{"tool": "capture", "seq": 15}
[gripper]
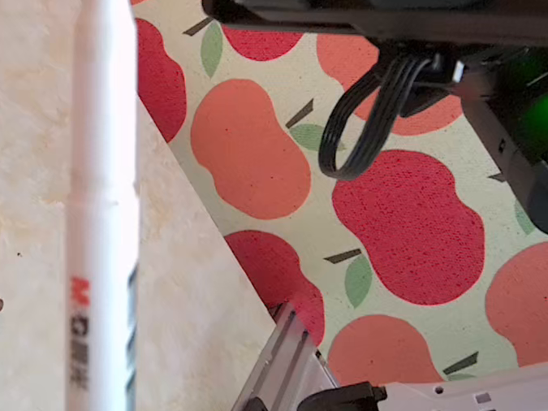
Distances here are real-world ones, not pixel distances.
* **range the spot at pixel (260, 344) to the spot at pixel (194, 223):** 0.15 metres
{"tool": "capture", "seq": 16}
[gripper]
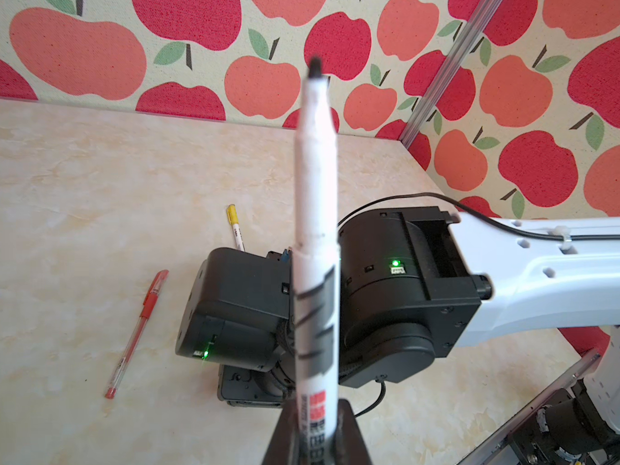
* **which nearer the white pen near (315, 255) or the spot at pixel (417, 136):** the white pen near (315, 255)
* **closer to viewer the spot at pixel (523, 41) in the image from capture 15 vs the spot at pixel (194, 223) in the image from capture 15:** the spot at pixel (523, 41) in the image from capture 15
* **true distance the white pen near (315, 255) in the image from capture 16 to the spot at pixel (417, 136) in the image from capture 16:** 1.07 metres
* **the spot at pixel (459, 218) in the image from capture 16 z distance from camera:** 0.18 metres
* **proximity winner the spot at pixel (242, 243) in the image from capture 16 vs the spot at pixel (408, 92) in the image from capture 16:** the spot at pixel (242, 243) in the image from capture 16
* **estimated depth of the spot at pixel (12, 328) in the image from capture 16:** 0.32 metres
